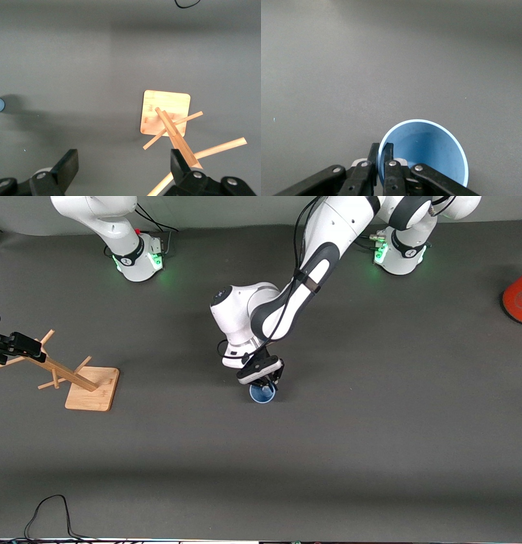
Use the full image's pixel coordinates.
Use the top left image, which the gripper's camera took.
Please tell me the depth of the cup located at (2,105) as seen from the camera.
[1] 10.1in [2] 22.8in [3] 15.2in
2
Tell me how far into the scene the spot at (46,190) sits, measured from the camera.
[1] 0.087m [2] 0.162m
1
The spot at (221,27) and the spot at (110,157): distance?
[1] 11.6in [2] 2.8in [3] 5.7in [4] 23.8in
4
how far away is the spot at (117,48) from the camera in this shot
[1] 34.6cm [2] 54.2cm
2
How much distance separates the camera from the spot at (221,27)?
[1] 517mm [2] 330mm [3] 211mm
1
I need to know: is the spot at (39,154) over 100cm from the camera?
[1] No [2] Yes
1
